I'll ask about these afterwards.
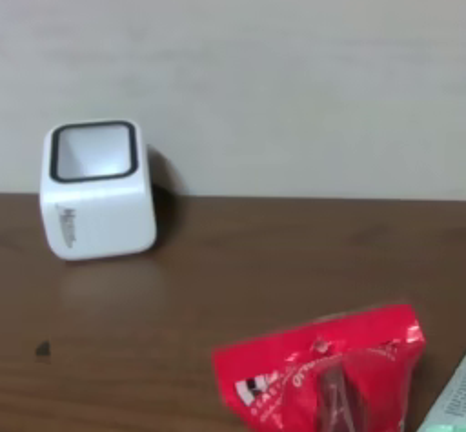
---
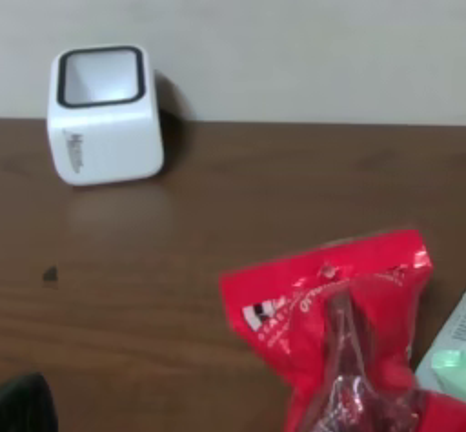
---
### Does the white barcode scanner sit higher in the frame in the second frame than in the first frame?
yes

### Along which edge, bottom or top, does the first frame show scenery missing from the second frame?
top

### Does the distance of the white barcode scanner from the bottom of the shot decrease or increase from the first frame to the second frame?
increase

